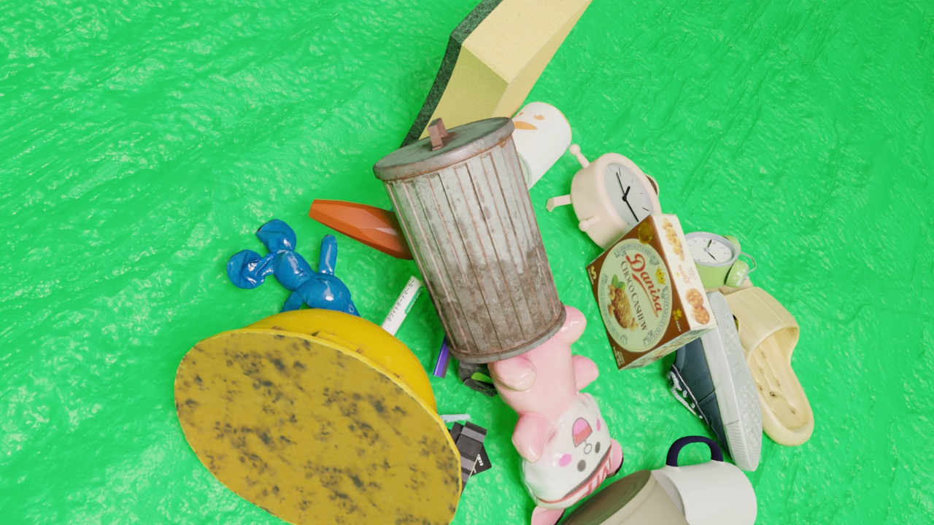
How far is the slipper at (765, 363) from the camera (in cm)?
88.4
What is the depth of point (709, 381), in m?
0.773
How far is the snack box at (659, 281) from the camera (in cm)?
79.8
